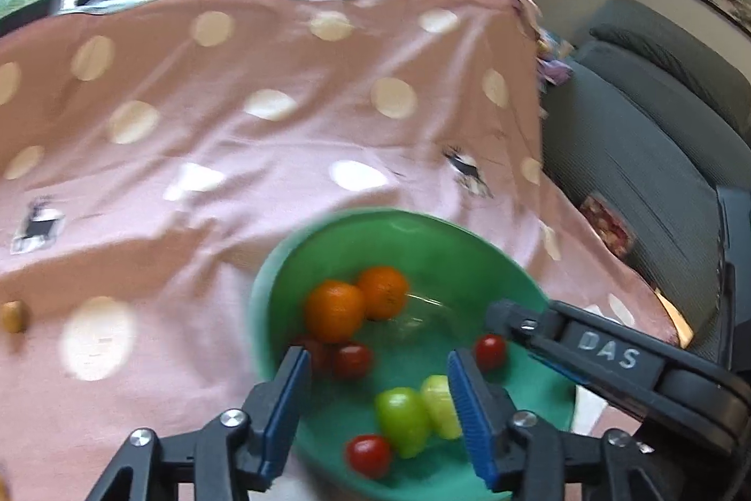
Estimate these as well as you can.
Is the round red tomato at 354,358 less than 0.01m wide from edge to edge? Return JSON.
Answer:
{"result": false}
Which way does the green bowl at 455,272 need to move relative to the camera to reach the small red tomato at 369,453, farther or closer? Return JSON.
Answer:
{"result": "closer"}
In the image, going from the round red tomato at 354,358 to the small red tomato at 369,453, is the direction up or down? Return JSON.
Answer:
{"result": "down"}
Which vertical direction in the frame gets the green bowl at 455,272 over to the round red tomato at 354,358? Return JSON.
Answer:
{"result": "down"}
